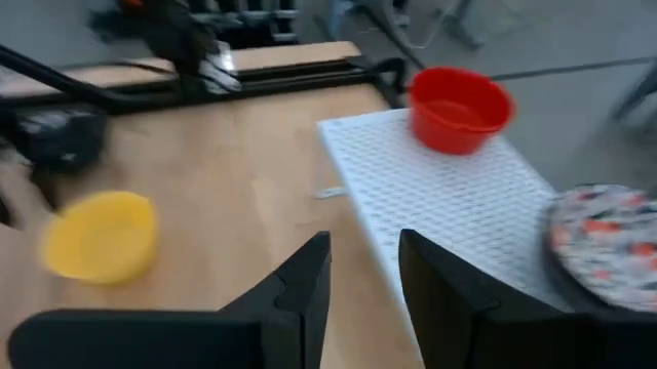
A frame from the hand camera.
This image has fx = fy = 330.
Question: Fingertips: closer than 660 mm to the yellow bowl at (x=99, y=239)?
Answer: Yes.

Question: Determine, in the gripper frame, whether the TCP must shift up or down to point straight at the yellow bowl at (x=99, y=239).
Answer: Down.

